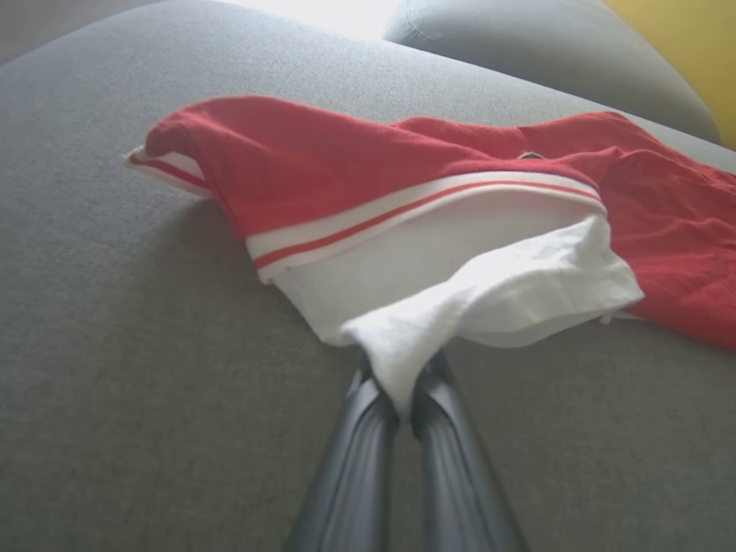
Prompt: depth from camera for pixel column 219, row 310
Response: 14.0 cm

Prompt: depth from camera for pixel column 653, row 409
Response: 14.0 cm

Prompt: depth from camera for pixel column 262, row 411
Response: 12.2 cm

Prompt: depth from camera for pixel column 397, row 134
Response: 16.4 cm

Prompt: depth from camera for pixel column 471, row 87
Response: 29.5 cm

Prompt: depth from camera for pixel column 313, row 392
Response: 12.8 cm

